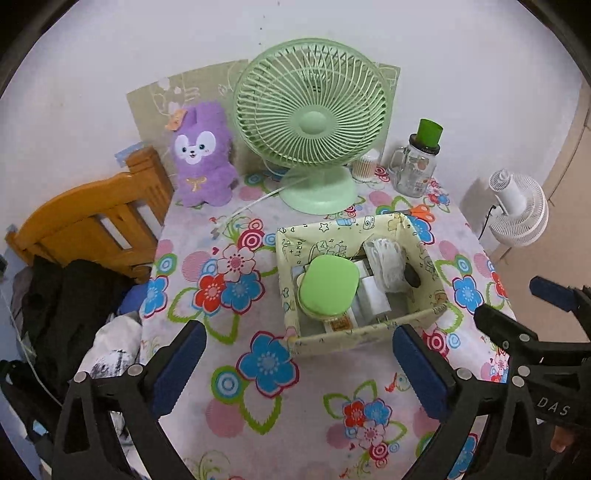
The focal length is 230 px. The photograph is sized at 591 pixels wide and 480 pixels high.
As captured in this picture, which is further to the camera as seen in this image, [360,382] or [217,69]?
[217,69]

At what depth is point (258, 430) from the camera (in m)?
0.232

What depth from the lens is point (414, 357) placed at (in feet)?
0.277

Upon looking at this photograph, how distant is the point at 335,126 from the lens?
250mm

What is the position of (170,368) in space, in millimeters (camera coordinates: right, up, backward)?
(-51, -45, -73)

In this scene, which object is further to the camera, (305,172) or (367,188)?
(367,188)

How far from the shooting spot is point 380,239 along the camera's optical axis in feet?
1.062

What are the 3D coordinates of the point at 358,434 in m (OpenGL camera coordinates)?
(0.081, -0.234, -0.226)

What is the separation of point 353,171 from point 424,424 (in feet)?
1.757

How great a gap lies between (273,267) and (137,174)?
0.390 m

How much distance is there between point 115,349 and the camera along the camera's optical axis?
39.6 centimetres

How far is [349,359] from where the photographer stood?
0.288 metres

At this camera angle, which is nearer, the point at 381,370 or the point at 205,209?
the point at 381,370

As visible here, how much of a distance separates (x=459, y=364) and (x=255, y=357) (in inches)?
12.63

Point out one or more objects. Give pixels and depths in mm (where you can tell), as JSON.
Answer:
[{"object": "wooden chair", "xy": [92, 218]}, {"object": "flowered table", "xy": [236, 369], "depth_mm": 281}, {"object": "white wall", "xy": [111, 74]}, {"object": "yellow box", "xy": [355, 332], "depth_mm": 216}]

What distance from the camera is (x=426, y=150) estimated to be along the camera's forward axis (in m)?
0.370

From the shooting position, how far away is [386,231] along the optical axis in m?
0.322

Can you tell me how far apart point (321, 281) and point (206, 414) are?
0.252 meters
